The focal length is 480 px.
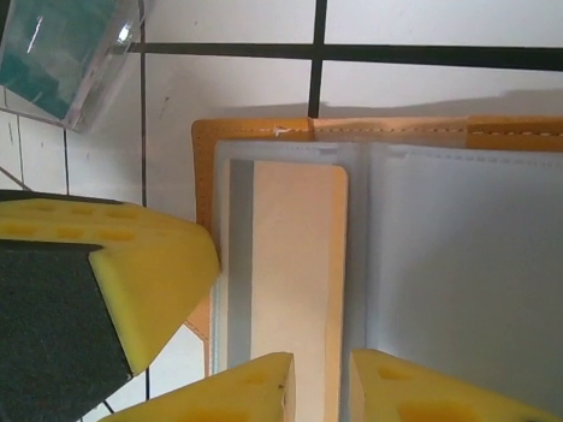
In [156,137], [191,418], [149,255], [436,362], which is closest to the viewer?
[191,418]

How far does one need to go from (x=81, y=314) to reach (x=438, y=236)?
8.6 centimetres

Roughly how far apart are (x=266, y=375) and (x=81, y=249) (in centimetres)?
6.2

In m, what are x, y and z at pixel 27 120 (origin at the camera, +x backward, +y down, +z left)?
(-0.332, -0.062, 0.173)

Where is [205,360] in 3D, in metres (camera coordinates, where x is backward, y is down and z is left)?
(-0.177, 0.054, 0.028)

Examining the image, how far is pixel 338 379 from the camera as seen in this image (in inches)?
4.48

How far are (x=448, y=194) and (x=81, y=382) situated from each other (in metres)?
0.100

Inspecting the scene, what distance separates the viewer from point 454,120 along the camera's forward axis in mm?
92

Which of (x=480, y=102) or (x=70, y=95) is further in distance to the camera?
(x=70, y=95)

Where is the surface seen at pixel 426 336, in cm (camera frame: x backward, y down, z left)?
(-9.5, 2.5, -2.9)

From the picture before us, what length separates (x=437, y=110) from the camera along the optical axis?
0.317ft

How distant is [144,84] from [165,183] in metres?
0.041

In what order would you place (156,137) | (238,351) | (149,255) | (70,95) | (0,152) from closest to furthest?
(149,255) < (238,351) < (156,137) < (70,95) < (0,152)

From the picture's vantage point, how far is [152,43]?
185mm

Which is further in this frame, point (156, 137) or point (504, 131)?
point (156, 137)

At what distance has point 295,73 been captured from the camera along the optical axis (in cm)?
12.8

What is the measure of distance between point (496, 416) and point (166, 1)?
16.7cm

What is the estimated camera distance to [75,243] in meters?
0.121

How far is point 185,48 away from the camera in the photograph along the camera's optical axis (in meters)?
0.168

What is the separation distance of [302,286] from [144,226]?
51 mm

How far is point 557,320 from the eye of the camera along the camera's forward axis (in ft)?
0.246

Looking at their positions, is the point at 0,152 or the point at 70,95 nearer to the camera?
the point at 70,95

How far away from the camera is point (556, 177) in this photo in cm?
7.2
